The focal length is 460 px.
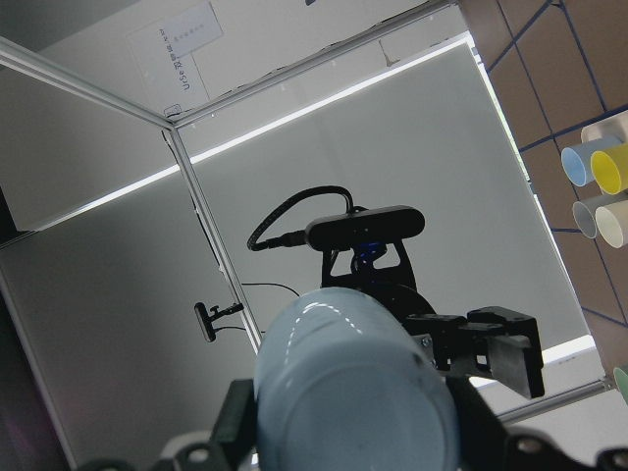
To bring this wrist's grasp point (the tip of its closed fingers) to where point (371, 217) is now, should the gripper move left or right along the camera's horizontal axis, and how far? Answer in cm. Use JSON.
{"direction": "right", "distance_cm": 2.7}

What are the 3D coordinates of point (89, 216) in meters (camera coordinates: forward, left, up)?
(2.648, 1.314, 0.111)

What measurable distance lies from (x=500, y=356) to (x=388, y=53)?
2462 millimetres

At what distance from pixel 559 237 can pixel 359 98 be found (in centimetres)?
150.6

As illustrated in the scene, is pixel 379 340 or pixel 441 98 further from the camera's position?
pixel 441 98

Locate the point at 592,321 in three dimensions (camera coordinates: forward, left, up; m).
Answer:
(1.268, -0.770, -0.239)

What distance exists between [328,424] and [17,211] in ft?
10.250

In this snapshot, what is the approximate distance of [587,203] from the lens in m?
0.873

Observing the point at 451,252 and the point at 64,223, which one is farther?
the point at 64,223

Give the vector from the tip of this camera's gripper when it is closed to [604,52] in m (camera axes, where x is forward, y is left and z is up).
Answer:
(0.595, -0.469, 0.363)

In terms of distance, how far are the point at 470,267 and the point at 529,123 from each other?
56.25 inches

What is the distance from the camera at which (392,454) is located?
0.135m

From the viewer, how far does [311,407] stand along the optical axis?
0.134 meters

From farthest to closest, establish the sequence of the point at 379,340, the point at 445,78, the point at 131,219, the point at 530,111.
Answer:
the point at 131,219
the point at 445,78
the point at 530,111
the point at 379,340

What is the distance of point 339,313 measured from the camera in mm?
164

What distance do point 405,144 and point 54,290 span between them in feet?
7.240

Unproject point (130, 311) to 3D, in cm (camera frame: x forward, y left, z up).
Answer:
(265.1, 107.5, -44.2)

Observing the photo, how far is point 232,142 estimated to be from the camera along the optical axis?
256.5 cm

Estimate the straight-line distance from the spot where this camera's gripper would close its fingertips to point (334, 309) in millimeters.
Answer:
32

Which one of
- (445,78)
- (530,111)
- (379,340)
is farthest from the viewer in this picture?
(445,78)

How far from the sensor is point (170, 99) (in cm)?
258.0

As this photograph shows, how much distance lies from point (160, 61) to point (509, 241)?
85.44 inches

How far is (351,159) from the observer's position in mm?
2505

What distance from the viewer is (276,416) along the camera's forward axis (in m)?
0.135

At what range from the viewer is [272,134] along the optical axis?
2543mm

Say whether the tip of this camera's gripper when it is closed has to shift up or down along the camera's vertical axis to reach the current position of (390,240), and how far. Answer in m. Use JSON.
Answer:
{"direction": "up", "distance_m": 0.054}
